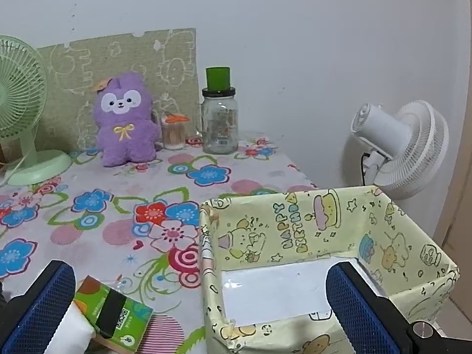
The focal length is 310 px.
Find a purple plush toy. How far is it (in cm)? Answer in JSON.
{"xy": [129, 134], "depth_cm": 62.6}
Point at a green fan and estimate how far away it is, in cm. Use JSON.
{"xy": [0, 83], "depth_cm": 45.5}
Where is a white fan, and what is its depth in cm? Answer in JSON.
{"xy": [409, 143], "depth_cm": 64.6}
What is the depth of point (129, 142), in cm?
62.8
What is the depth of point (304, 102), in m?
0.788
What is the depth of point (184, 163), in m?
0.629
